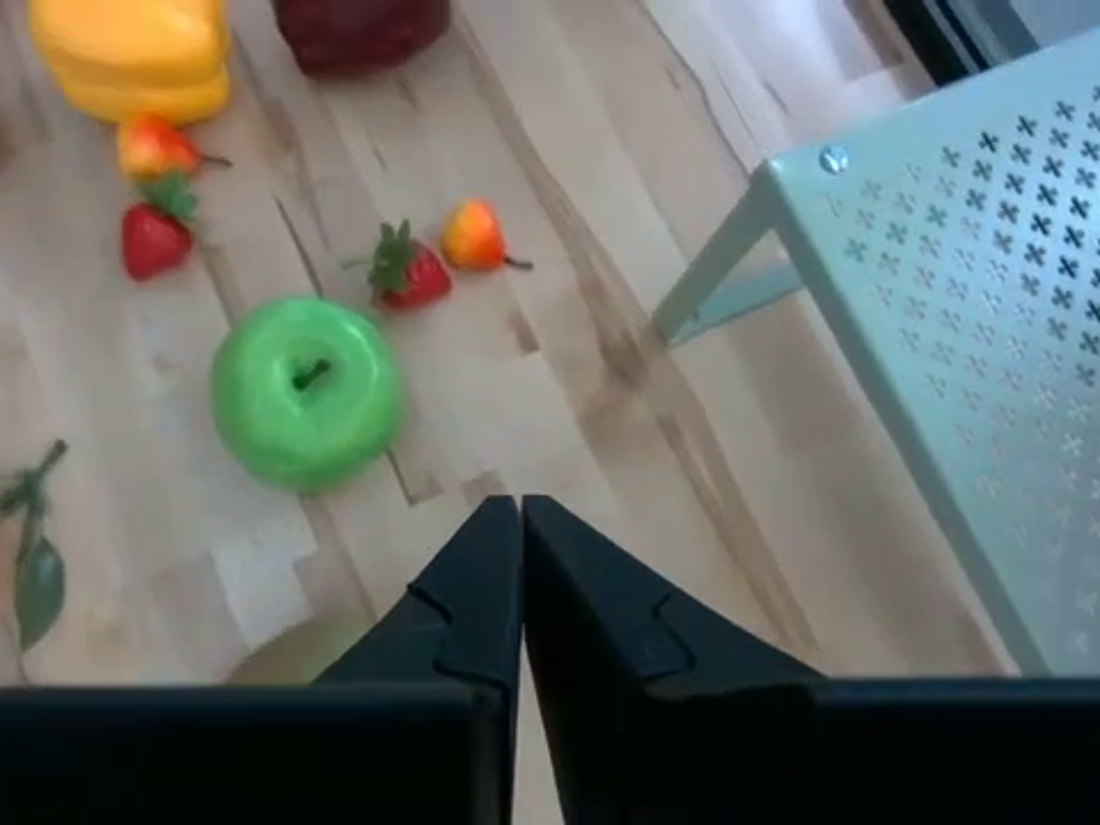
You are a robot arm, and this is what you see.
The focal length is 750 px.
1. Estimate the real-world distance between the small stand at (1018, 344) and the green apple at (305, 393). Measure in mm. A rough figure will do.
~236 millimetres
2. I need the width of the green apple. Measure in mm. A rough figure will do.
~72 millimetres
3. From this vantage point, how far off is the green apple, in mm? A rough figure will do.
~281 millimetres
